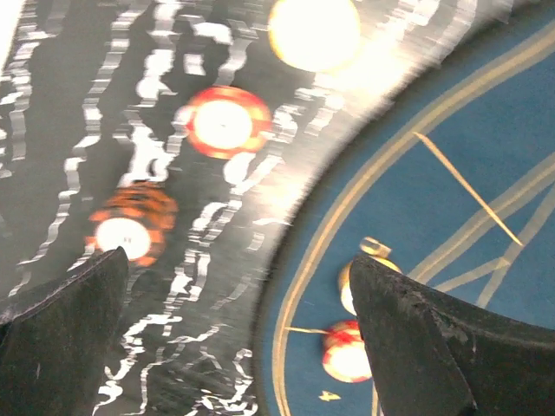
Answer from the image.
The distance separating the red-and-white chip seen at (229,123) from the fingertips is 9.0cm.
